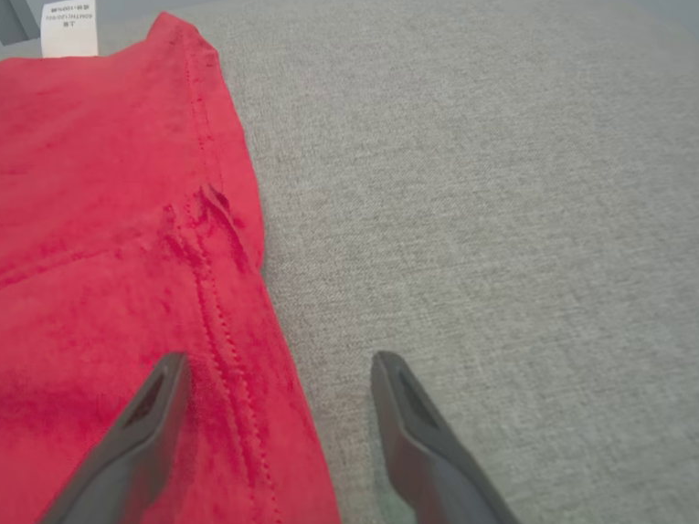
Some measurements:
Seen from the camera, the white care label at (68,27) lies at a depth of 20.7 cm.
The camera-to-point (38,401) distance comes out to 9.8 cm.
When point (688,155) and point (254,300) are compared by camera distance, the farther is point (688,155).
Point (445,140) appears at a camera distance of 17.9 cm.
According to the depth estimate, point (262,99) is 19.8 cm from the camera.
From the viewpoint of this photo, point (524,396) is 11.2 cm away.
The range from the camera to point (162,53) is 20.7 cm.
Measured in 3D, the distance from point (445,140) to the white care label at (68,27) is 18.1 cm.
